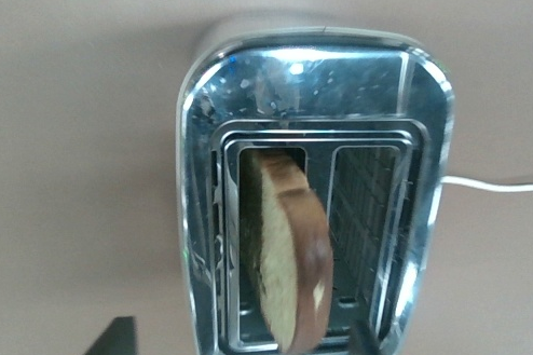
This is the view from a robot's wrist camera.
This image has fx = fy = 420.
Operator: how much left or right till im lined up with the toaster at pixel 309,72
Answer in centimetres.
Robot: 2.9 cm right
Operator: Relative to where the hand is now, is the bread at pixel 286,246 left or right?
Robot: Right
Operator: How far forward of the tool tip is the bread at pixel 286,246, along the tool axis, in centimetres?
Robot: 4.9 cm
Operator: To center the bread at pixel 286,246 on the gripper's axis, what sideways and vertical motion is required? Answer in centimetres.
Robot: 1.8 cm right; 2.2 cm up
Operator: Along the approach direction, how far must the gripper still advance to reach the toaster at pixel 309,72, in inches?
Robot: 2.2 in
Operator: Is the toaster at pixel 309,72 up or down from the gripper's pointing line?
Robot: Up
